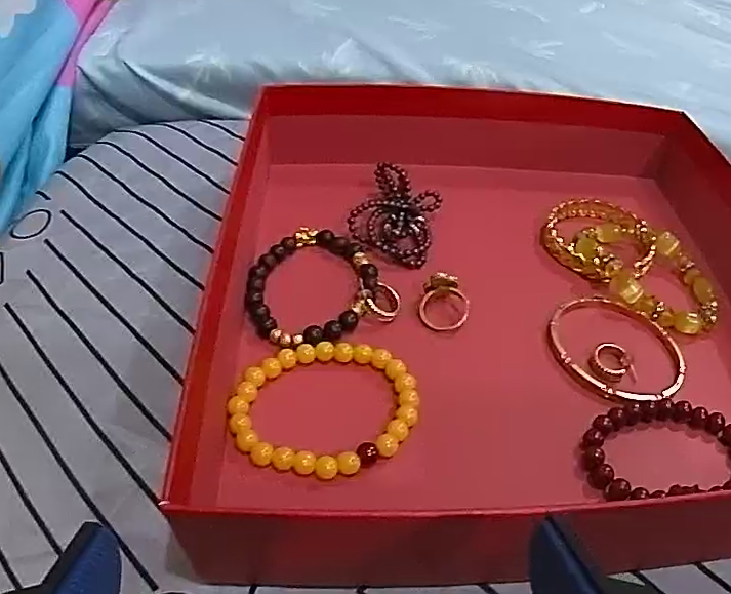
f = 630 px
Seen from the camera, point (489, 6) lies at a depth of 0.463 m.
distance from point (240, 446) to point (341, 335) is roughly 0.063 m
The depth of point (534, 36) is 0.421 m.
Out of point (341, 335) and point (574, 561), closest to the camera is point (574, 561).
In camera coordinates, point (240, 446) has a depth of 0.202 m.
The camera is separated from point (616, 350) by 0.242 m.
